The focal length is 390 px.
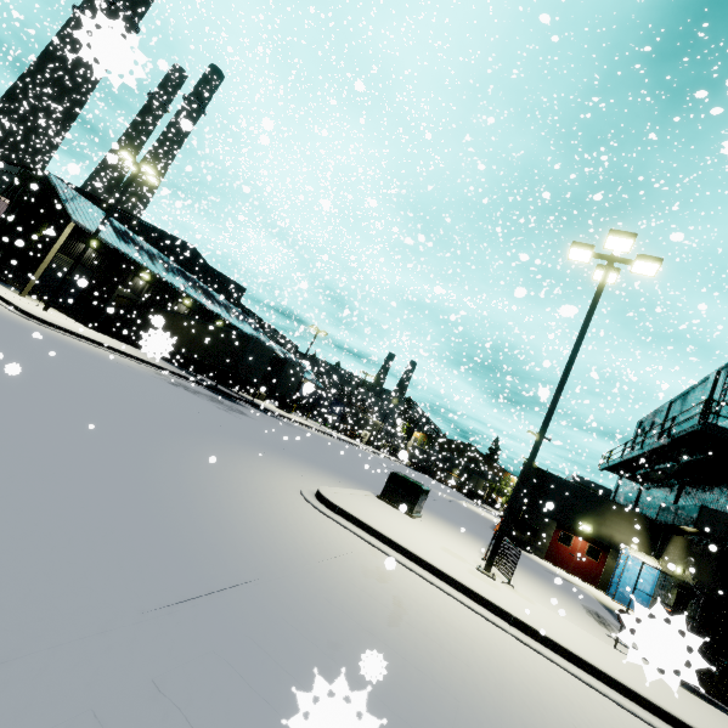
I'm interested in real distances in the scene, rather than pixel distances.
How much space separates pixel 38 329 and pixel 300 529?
14892mm

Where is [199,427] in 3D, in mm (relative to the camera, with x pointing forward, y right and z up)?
(12176, -5136, -1982)

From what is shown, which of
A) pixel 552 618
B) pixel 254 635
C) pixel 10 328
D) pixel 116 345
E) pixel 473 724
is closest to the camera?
pixel 254 635

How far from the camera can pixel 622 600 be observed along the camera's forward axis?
20.6 m

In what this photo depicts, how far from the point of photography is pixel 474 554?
1236 centimetres

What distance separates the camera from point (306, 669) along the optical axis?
352 centimetres

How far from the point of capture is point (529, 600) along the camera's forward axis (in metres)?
9.68

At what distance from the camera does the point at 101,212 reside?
29.3 meters

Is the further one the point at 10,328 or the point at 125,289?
the point at 125,289

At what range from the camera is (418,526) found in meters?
12.3

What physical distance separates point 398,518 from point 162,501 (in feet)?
26.5

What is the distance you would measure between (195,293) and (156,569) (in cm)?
3350

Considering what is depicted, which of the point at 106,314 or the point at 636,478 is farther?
the point at 106,314

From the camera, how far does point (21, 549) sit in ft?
10.6

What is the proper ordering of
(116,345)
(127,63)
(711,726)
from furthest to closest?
(116,345)
(711,726)
(127,63)

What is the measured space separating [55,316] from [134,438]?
721 inches

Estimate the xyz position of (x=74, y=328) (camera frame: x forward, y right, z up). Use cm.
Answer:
(1977, -1474, 179)

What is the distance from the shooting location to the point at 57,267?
28.9 metres

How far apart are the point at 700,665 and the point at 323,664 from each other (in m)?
3.69

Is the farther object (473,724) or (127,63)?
(473,724)

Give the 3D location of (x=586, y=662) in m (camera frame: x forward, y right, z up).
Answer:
(7.11, 4.03, -5.42)

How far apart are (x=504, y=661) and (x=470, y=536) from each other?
36.3 feet

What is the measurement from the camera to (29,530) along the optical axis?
3.51 metres
